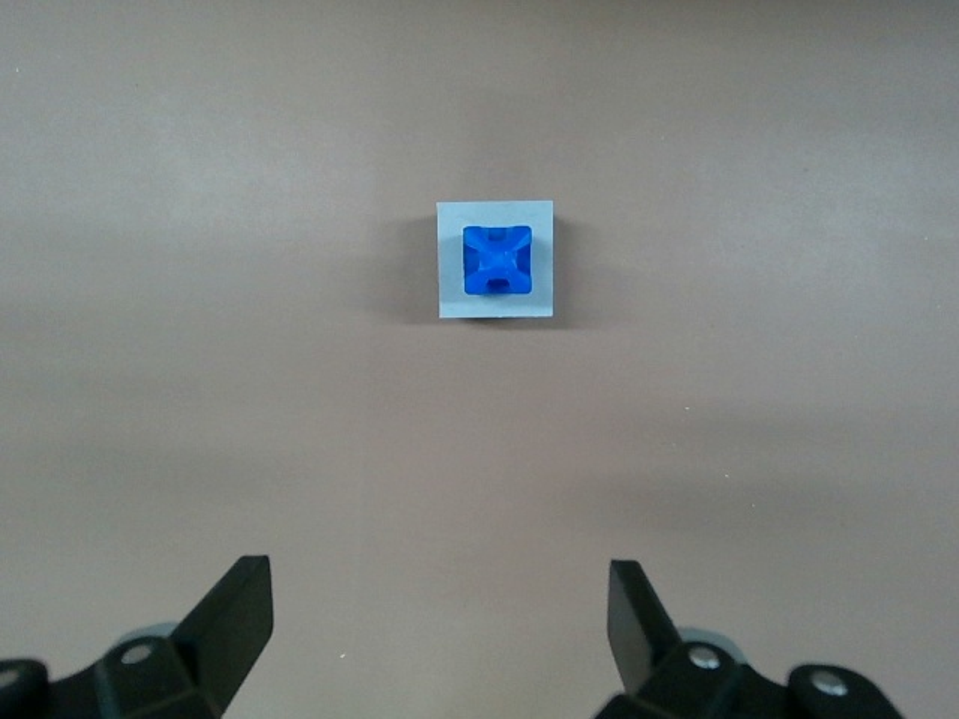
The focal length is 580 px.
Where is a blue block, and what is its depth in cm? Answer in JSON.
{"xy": [495, 259], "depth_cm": 43.3}
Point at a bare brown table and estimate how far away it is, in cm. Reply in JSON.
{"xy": [450, 495], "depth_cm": 56.9}
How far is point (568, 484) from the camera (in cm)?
56.6
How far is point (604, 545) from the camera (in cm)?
57.6
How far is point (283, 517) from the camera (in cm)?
57.5
